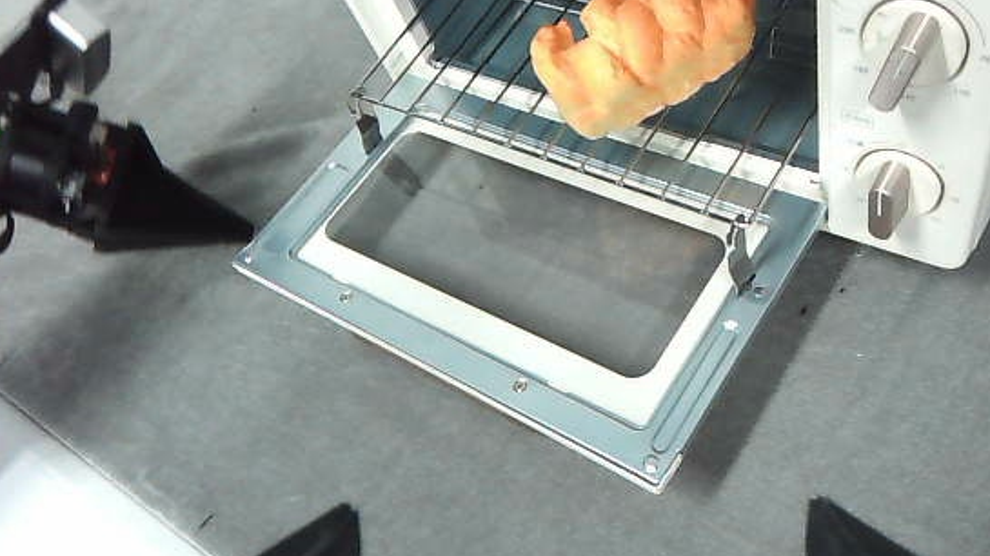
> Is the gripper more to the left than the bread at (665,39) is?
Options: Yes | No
Yes
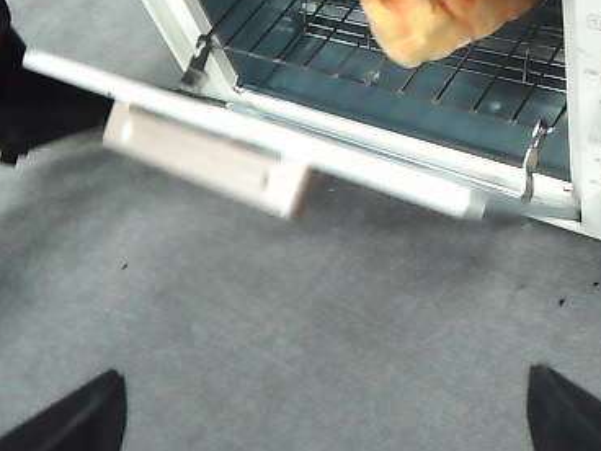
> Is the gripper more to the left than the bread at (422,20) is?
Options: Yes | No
Yes
